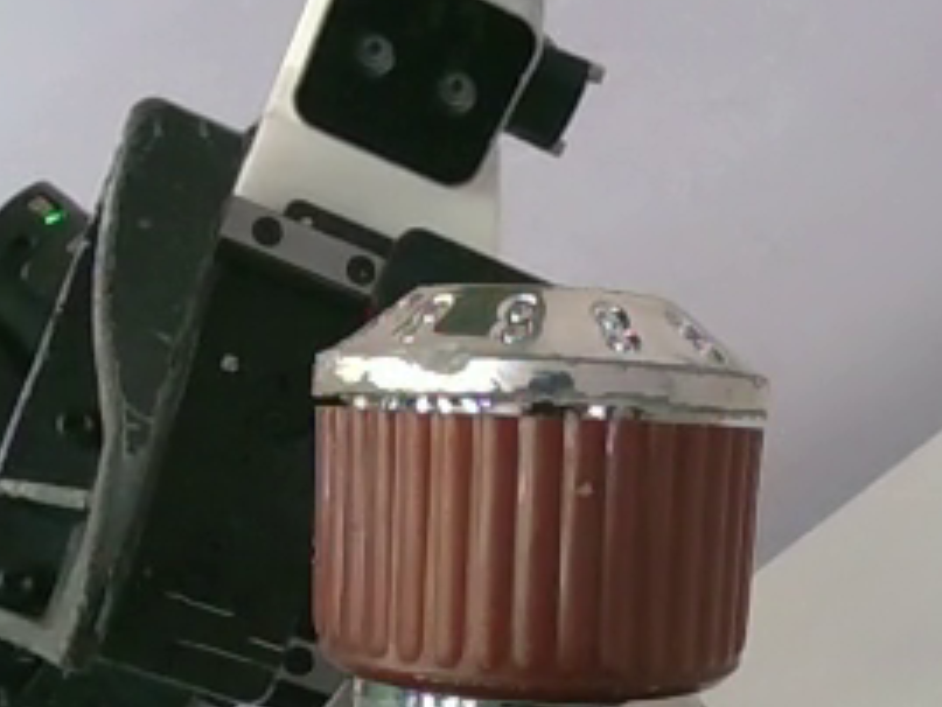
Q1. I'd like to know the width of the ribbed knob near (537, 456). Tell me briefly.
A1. roughly 1.5 inches

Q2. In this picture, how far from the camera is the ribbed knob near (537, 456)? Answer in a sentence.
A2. Its depth is about 4.2 inches.

